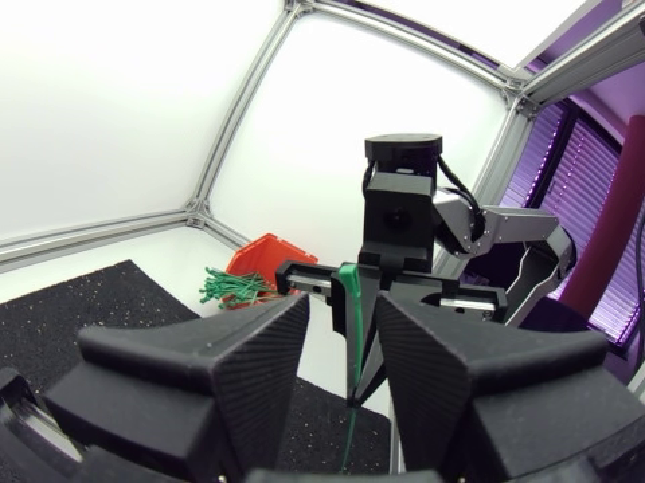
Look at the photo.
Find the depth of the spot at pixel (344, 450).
37.1 cm
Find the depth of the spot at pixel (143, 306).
45.1 cm
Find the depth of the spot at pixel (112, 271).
47.5 cm
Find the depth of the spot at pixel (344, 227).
83.5 cm
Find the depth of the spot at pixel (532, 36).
41.1 cm
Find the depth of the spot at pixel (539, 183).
204.8 cm
